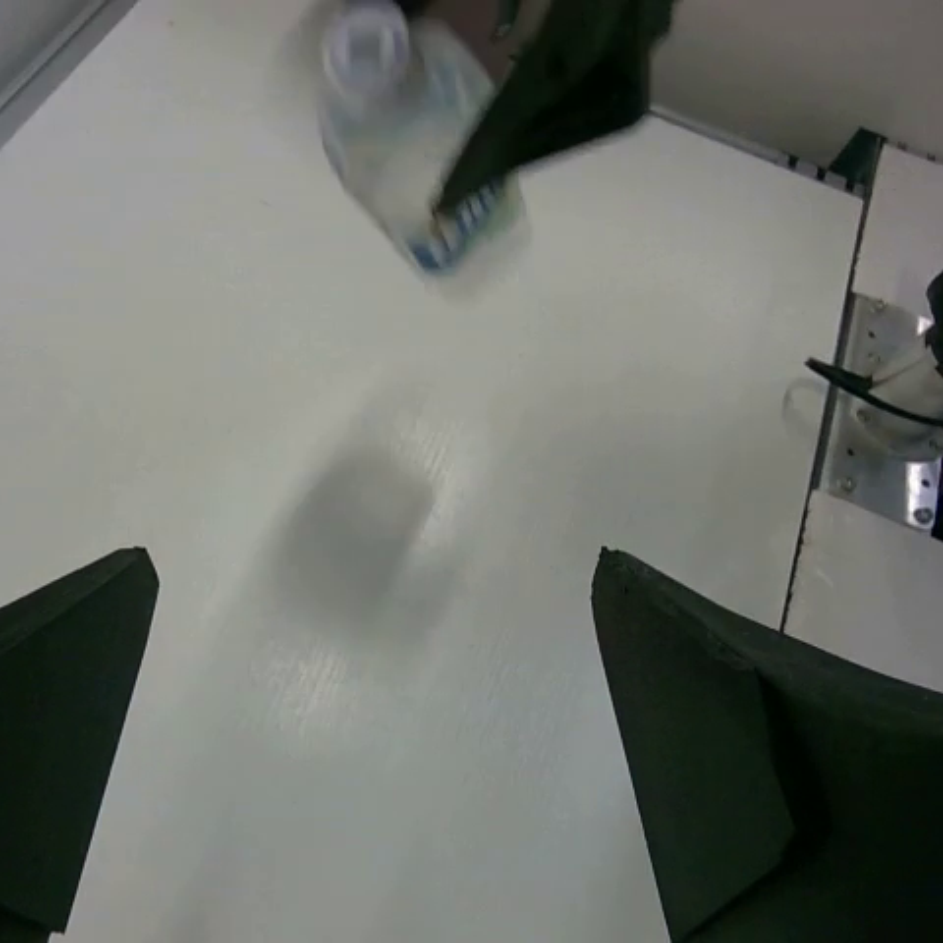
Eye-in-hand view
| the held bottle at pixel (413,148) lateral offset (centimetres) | right by 1.3 |
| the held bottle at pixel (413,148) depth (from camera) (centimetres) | 26.5 |
